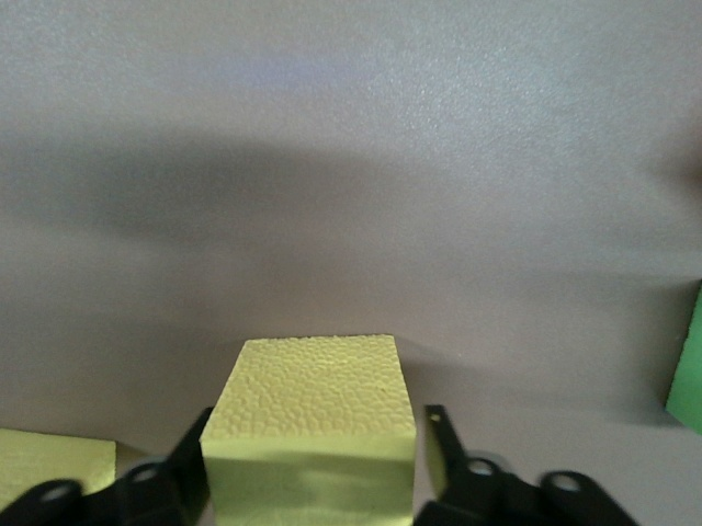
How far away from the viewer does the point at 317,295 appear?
160mm

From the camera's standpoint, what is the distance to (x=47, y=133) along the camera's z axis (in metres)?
0.143

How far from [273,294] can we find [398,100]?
0.270 ft

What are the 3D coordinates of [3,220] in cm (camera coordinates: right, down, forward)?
(-12.6, -1.6, 15.2)

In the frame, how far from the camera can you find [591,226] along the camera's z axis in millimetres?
153

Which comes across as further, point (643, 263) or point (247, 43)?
point (643, 263)

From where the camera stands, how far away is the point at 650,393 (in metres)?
0.173

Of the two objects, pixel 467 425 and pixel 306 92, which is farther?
pixel 467 425

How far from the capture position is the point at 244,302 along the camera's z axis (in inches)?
6.35

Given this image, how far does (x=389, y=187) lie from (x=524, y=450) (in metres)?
0.127

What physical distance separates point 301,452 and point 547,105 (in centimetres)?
13.4

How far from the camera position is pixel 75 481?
105mm

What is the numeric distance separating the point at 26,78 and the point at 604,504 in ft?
0.673

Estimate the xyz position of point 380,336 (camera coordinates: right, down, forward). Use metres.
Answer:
(0.010, 0.028, 0.164)

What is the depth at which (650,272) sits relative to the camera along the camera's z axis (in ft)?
0.520

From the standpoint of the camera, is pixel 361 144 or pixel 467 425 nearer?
pixel 361 144

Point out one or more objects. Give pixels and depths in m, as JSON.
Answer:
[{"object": "yellow block", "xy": [312, 415], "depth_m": 0.119}]

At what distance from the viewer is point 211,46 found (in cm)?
13.6
